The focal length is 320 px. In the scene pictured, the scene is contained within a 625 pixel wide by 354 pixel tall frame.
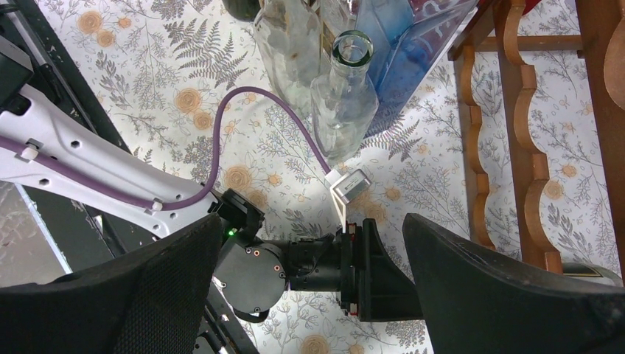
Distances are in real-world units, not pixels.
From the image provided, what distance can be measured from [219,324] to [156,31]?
0.462m

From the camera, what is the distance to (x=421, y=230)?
4.92 inches

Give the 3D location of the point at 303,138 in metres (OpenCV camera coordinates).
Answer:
(-0.018, -0.063, 0.477)

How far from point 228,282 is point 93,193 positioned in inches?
5.21

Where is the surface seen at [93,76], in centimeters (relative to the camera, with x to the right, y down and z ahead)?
(-34.9, -16.4, 49.6)

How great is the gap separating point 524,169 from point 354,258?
196 mm

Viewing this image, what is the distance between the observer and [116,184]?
26.1cm

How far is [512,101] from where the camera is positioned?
342 millimetres

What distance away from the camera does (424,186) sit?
465 millimetres

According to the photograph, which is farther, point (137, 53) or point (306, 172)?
point (137, 53)

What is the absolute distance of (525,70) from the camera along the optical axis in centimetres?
32.8

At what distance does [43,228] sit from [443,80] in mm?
633

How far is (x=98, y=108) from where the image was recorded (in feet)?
1.601

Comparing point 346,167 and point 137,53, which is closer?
point 346,167

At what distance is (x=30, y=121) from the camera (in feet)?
0.687

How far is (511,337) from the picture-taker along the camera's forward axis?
69mm
